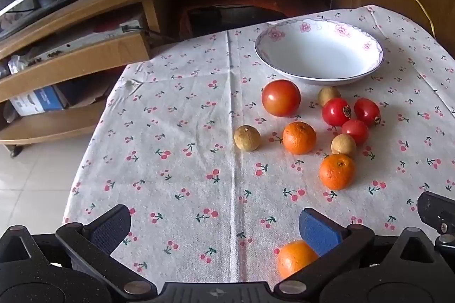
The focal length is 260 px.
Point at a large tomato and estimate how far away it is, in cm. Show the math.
Location: (280, 95)
Edge pixels: (261, 98), (300, 98)
Apparent span = 300 − 261 = 39 px
True span ≈ 4.3 cm
Depth = focal length × true span / apparent span = 260 × 4.3 / 39 = 28.7 cm
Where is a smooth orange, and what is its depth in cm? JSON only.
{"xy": [296, 255], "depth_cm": 16.4}
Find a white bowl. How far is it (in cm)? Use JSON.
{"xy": [315, 52], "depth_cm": 36.1}
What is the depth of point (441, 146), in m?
0.215
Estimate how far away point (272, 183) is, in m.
0.238
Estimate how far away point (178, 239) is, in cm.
21.7
